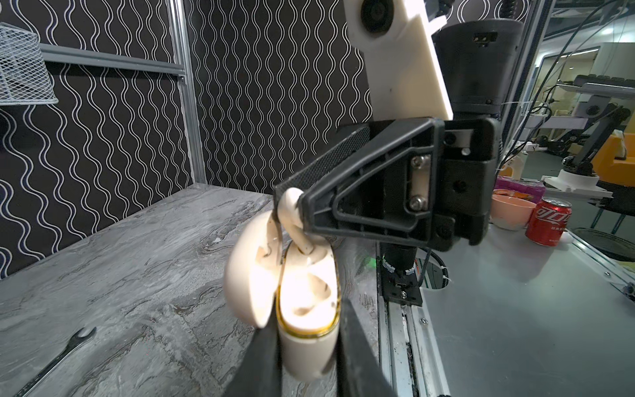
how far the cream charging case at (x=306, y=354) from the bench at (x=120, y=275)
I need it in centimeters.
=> 56.2 cm
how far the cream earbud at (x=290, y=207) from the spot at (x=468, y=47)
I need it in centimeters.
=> 16.9 cm
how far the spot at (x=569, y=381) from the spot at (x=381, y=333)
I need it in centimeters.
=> 25.6 cm
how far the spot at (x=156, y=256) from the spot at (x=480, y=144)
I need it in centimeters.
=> 61.4 cm
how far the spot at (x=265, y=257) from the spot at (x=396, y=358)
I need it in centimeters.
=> 36.4 cm
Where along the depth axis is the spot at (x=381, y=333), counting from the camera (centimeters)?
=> 36.8 cm
